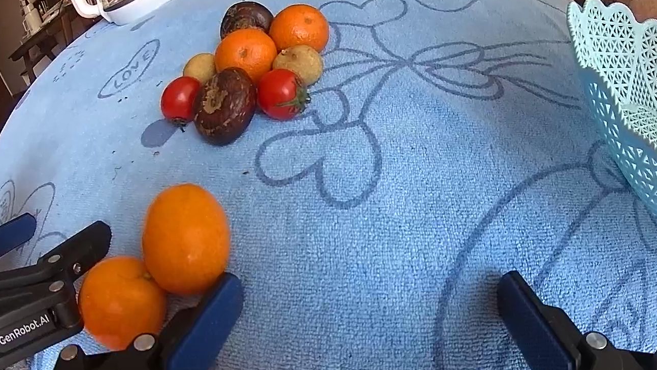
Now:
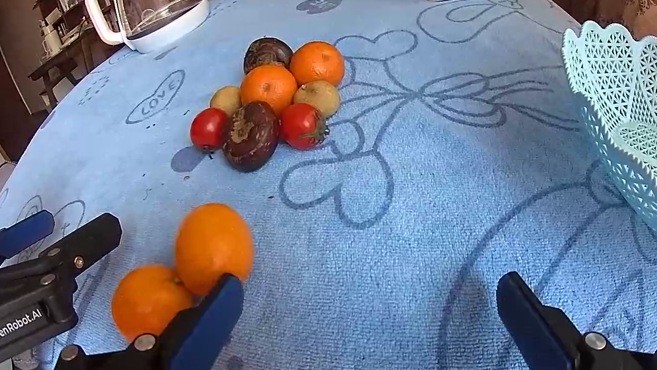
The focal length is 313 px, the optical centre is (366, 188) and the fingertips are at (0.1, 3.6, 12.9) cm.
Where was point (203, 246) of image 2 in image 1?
[176, 234]
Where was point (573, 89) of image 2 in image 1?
[581, 64]
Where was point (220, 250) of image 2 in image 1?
[194, 239]
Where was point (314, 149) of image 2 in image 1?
[294, 119]
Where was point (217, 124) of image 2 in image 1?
[189, 93]
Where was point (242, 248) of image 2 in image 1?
[218, 237]
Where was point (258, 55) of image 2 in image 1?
[236, 20]
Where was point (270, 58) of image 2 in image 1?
[249, 23]
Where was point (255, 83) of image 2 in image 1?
[231, 48]
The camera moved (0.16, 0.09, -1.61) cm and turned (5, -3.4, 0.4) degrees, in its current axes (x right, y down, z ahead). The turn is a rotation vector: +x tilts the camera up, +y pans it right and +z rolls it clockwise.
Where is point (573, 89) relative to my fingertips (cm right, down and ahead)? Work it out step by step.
Same point in image 1: (581, 64)
Lens distortion: too large to triangulate
Depth ≈ 12.3 cm
Right of the camera ≈ 10.1 cm
Down from the camera ≈ -4.8 cm
From the fingertips = (right, down, depth) - fingertips = (10.1, -4.8, 12.3) - (0.1, 3.6, 12.9) = (10.0, -8.4, -0.6) cm
Would the fingertips close on that exact spot? no
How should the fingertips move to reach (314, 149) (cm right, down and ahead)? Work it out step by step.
Same point in image 1: (294, 119)
Lens distortion: small
Corrected for the turn = (294, 119) rotated by (-5, 3.4, -0.4) degrees = (314, 148)
Disparity in y = 148 - 149 = -1 px, too small to triangulate
Depth ≈ 18.2 cm
Right of the camera = (x - centre x) × depth / focal length = (314 - 366) × 18.2 / 313 = -3.0 cm
Down from the camera = (y - centre y) × depth / focal length = (149 - 188) × 18.2 / 313 = -2.3 cm
From the fingertips = (right, down, depth) - fingertips = (-3.0, -2.3, 18.2) - (0.1, 3.6, 12.9) = (-3.1, -5.9, 5.3) cm
Would the fingertips close on that exact spot? no
